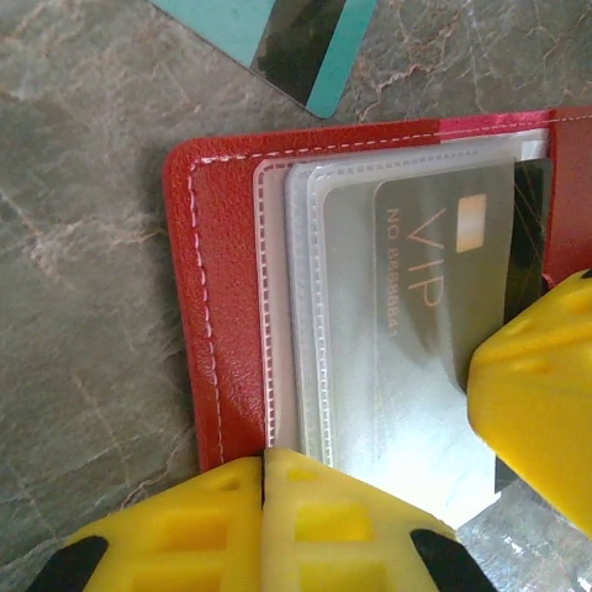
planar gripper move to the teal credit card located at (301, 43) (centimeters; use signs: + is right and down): (+0.5, -7.5)
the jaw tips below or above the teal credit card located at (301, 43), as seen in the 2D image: below
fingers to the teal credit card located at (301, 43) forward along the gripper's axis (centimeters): 2.4
